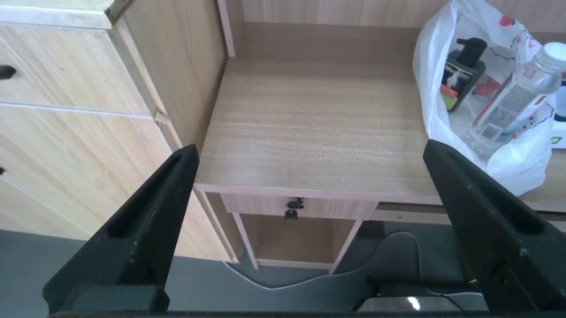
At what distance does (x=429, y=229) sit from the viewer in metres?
1.18

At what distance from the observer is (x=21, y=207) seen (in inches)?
33.05

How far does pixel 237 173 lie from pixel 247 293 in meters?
0.72

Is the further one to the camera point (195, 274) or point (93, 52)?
point (195, 274)

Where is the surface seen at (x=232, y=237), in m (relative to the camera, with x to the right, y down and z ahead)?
(-0.148, 0.222, 0.916)

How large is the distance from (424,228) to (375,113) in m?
0.81

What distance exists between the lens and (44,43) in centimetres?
33.0

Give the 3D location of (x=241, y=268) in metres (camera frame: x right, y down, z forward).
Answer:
(-0.142, 0.385, 1.101)

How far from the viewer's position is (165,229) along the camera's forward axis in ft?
0.31

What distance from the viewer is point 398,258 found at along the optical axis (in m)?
1.11

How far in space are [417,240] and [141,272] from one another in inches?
49.06

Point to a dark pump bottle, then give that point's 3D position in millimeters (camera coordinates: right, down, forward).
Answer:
(461,72), at (313, -161, 505)

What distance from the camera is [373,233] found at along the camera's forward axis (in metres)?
1.17

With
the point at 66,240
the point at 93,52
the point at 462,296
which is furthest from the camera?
the point at 66,240

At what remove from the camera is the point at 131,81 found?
0.36 meters

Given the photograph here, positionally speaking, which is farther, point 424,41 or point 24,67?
point 424,41

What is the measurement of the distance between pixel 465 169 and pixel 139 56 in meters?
0.36

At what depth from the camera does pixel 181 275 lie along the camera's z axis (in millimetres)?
1092

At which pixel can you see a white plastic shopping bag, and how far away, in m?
[522,159], 0.398 m

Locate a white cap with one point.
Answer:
(554,56)
